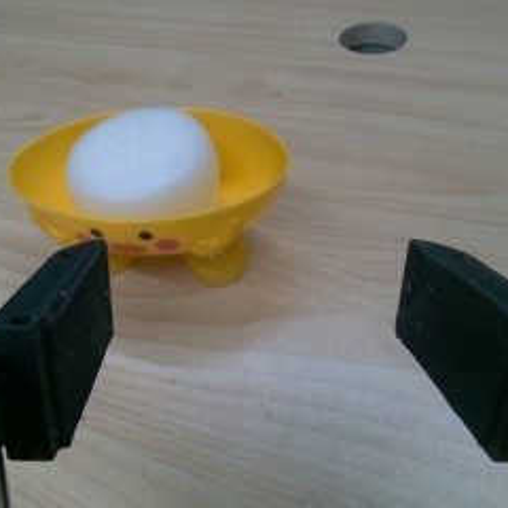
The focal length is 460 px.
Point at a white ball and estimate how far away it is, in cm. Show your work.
Position in the image: (140, 164)
Edge pixels: (66, 164), (216, 164)
Apparent span = 216 - 66 = 150 px
True span: about 6.4 cm
Distance from the camera = focal length * true span / apparent span = 460 * 6.4 / 150 = 19.6 cm
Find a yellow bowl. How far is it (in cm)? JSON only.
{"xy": [200, 238], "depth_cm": 18.6}
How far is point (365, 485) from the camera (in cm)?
16.0
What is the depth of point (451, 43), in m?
0.331
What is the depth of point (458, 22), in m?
0.348
